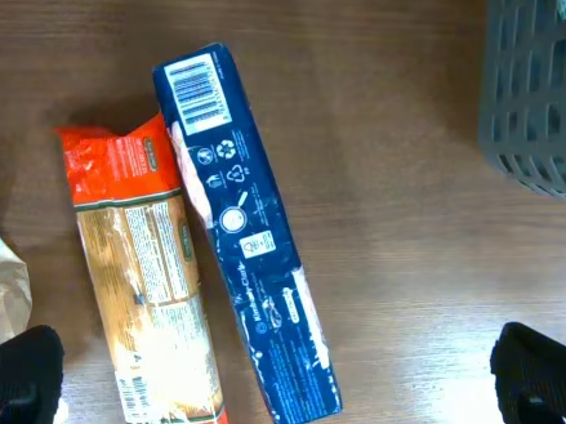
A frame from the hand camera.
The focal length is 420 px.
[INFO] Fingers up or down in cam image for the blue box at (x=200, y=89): up
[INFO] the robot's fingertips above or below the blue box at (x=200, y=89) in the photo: below
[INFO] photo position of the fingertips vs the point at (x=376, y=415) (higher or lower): higher
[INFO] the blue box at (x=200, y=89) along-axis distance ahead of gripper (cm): 20.0
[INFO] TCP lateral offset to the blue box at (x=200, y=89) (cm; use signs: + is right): -5.7
